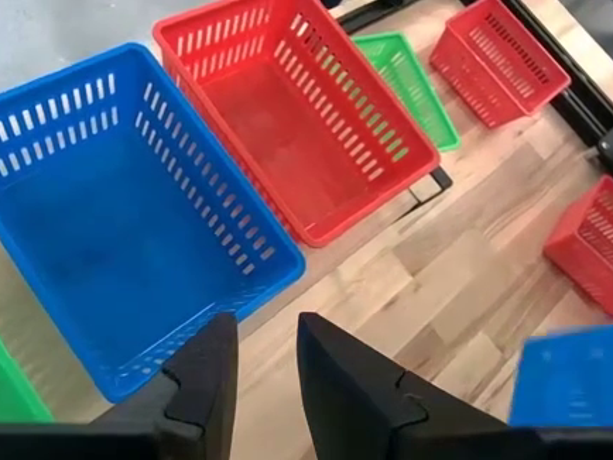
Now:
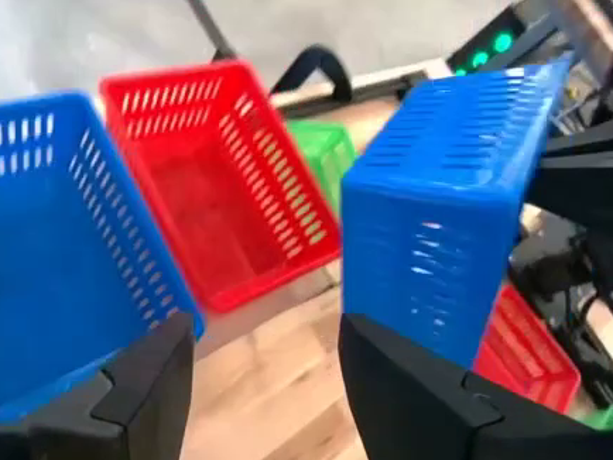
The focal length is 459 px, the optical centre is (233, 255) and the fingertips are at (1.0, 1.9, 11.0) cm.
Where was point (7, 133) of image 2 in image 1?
[73, 100]
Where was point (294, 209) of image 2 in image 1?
[369, 130]
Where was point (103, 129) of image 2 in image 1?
[166, 78]
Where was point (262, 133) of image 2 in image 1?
[323, 53]
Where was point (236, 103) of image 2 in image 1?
[291, 25]
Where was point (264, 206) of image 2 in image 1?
[337, 131]
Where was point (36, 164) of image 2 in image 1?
[103, 127]
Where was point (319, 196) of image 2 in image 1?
[399, 111]
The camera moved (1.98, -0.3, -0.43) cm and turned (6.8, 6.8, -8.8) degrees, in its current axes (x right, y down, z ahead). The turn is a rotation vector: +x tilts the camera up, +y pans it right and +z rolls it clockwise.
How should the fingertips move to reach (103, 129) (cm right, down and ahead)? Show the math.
In image 1: (166, 78)
Lens distortion: small
Corrected for the turn = (166, 78) rotated by (-6.8, -6.8, 8.8) degrees = (137, 123)
Disparity in x = 137 − 103 = 34 px
Pixels from centre = 137 − 233 = -96 px
Depth = (focal length × move right − pixels from centre × move ahead) ÷ disparity = (459 × 1.98 − (-96) × (-0.43)) ÷ 34 = (908.82 − 41.28) ÷ 34 = 867.54 ÷ 34 = 25.5 cm
Right of the camera = (x − centre x) × depth ÷ focal length = (103 − 233) × 25.5 ÷ 459 = -7.2 cm
Down from the camera = (y − centre y) × depth ÷ focal length = (129 − 255) × 25.5 ÷ 459 = -7.0 cm
From the fingertips = (right, down, depth) − fingertips = (-7.2, -7.0, 25.5) − (1.0, 1.9, 11.0) = (-8.2, -8.9, 14.5) cm
Between the fingers? no
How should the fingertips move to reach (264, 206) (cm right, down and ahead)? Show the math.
In image 1: (337, 131)
Lens distortion: small
Corrected for the turn = (337, 131) rotated by (-6.8, -6.8, 8.8) degrees = (292, 202)
Disparity in x = 292 − 264 = 28 px
Pixels from centre = 292 − 233 = 59 px
Depth = (focal length × move right − pixels from centre × move ahead) ÷ disparity = (459 × 1.98 − 59 × (-0.43)) ÷ 28 = (908.82 − (-25.37)) ÷ 28 = 934.19 ÷ 28 = 33.4 cm
Right of the camera = (x − centre x) × depth ÷ focal length = (264 − 233) × 33.4 ÷ 459 = 2.3 cm
Down from the camera = (y − centre y) × depth ÷ focal length = (206 − 255) × 33.4 ÷ 459 = -3.6 cm
From the fingertips = (right, down, depth) − fingertips = (2.3, -3.6, 33.4) − (1.0, 1.9, 11.0) = (1.3, -5.5, 22.4) cm
Between the fingers? no
